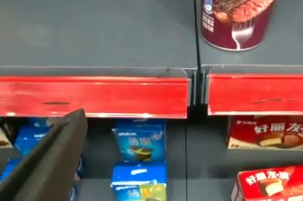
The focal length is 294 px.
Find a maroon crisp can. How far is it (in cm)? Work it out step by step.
Position in the image: (240, 3)
Edge pixels: (201, 8), (271, 9)
Size in pixels = sqrt((271 - 201)^2 + (9 - 8)^2) = 70 px
Real size ≈ 6.3 cm
Depth = focal length * real size / size in pixels = 294 * 6.3 / 70 = 26.5 cm
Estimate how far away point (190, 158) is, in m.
0.691
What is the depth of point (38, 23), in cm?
32.1
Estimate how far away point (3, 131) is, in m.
0.663
